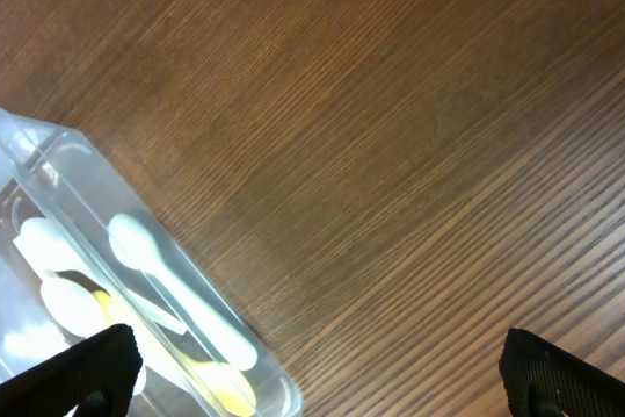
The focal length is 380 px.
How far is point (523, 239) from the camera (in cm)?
25.1
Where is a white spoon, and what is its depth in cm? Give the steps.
Pixel: (132, 241)
Edges: (110, 222), (253, 365)
Size in the image = √((253 − 110)² + (365 − 222)²) = 202 px
Physical size ≈ 15.7 cm
Depth = focal length × physical size ÷ size in the image = 380 × 15.7 ÷ 202 = 29.5 cm
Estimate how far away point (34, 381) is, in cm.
6.4
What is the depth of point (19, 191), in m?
0.319
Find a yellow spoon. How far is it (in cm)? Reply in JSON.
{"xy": [225, 382], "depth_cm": 27.6}
